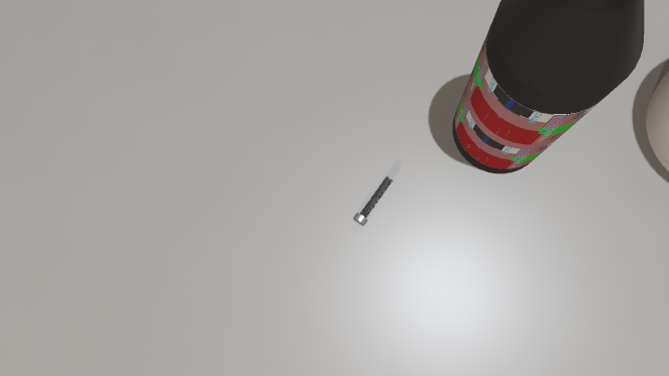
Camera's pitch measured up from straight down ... 13°
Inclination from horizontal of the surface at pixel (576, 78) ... 64°
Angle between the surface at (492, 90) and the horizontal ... 90°
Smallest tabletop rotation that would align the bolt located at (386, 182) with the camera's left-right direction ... 54°
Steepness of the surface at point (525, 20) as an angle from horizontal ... 64°
